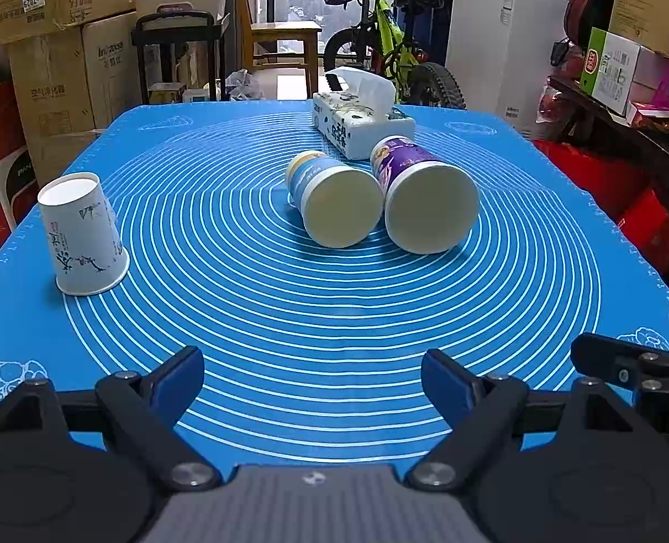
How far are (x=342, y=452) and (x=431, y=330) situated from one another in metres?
0.11

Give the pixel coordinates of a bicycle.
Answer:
[392, 39]

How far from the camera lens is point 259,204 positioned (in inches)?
15.15

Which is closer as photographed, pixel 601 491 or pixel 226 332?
pixel 601 491

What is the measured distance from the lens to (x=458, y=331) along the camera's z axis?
0.898 ft

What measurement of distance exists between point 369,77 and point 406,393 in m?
0.37

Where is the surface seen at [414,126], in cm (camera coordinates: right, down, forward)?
(9.6, -17.3, 46.7)

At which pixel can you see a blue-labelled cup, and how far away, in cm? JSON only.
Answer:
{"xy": [334, 199], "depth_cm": 31.0}

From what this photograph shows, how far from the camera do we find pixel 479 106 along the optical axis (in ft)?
4.91

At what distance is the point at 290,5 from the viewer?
2.59m

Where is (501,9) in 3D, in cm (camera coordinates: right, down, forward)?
(62.2, -94.2, 118.7)

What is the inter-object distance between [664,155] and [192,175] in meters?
0.95

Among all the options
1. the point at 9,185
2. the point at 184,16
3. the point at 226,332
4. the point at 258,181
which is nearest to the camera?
the point at 226,332

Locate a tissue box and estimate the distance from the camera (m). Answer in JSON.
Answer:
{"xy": [362, 124], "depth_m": 0.443}

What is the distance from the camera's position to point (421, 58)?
106.3 centimetres

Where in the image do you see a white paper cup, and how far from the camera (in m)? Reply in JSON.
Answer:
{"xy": [84, 235], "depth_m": 0.251}

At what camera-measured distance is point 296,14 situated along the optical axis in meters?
2.64

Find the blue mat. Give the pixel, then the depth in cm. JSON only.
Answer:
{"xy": [315, 326], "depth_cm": 27.2}

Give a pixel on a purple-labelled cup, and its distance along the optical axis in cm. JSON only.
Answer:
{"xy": [422, 199], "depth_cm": 30.9}

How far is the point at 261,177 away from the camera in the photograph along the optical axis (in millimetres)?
426

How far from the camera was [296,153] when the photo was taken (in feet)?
1.58

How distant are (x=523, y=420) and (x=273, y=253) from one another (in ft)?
0.86
